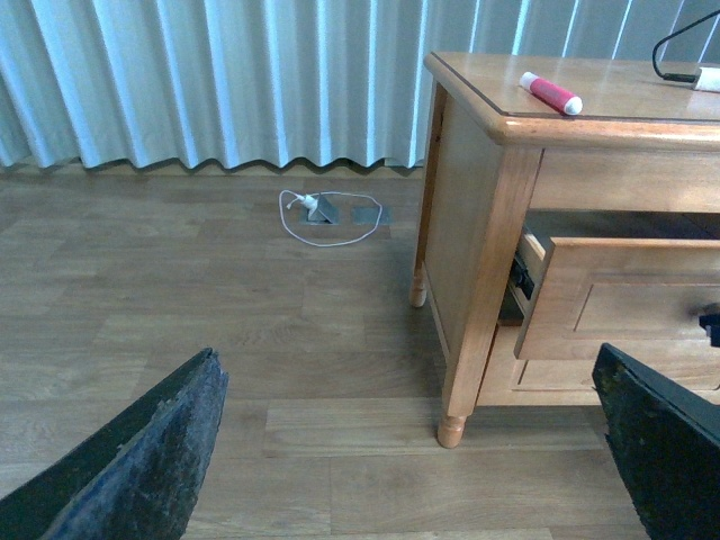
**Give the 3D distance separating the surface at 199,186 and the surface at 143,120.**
Close to 0.29 m.

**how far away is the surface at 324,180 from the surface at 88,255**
Straight line: 0.81 m.

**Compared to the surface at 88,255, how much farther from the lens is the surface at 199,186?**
The gap is 0.40 m.

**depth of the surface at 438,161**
Maybe 0.77 m.

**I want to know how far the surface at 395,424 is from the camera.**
The depth is 0.75 m.

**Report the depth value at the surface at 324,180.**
That's 1.64 m.

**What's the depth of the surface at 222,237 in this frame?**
Close to 1.27 m.

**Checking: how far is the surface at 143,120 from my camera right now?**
Close to 1.55 m.

